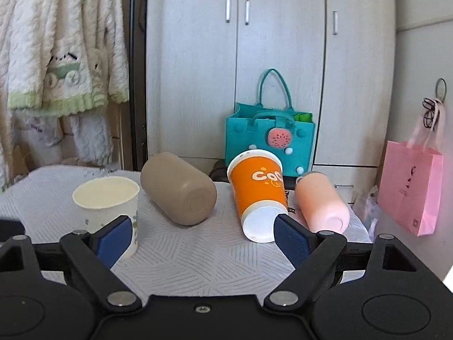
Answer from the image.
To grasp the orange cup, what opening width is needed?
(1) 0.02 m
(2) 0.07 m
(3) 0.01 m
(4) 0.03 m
2
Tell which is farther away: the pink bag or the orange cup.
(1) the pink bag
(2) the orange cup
1
